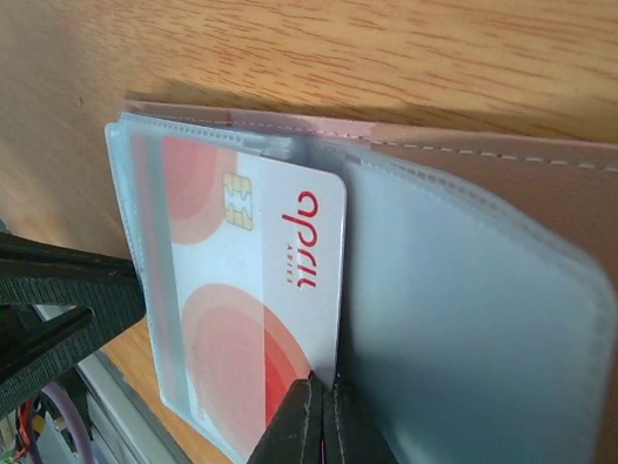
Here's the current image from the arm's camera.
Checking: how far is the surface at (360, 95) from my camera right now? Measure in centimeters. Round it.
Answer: 8 centimeters
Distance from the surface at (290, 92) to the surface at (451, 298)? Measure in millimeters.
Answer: 50 millimeters
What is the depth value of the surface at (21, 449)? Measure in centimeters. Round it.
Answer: 30 centimeters
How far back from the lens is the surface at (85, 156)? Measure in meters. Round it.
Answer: 0.18 meters
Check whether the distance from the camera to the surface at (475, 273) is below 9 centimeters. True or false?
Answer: true
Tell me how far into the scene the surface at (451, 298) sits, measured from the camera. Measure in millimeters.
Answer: 70 millimeters
